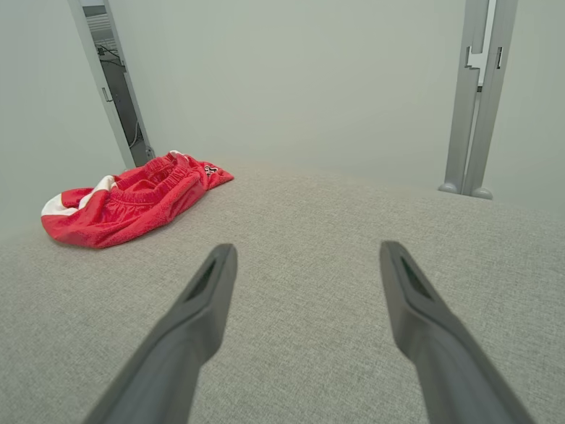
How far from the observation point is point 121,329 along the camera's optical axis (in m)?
0.29

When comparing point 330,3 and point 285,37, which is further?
point 285,37

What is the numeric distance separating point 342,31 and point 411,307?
30.62 inches

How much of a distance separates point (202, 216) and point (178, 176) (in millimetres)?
67

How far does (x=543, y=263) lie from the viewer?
292 mm

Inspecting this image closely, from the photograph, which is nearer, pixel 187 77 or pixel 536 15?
pixel 536 15

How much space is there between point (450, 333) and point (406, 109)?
74.2 cm

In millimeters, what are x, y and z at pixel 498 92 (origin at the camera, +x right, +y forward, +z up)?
(387, 632, 214)

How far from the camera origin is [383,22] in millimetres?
692

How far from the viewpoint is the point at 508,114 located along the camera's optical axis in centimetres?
63.7

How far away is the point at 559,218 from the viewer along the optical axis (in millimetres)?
365

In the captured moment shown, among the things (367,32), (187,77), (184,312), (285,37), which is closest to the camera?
(184,312)

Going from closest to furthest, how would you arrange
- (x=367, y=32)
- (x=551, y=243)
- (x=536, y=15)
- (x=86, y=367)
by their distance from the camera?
(x=86, y=367) → (x=551, y=243) → (x=536, y=15) → (x=367, y=32)

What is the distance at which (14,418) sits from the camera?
250 millimetres

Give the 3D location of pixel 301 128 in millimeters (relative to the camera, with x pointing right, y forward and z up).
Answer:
(48, 913, 210)

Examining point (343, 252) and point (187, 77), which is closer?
point (343, 252)

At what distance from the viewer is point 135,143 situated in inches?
51.60

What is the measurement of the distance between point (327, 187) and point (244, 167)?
17.8cm

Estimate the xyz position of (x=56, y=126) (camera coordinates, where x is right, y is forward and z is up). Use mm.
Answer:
(-551, 887, 207)

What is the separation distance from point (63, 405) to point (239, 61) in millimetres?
860

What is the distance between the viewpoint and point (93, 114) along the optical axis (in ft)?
3.13

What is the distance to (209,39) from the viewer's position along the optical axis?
37.45 inches

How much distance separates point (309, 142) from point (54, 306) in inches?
27.42
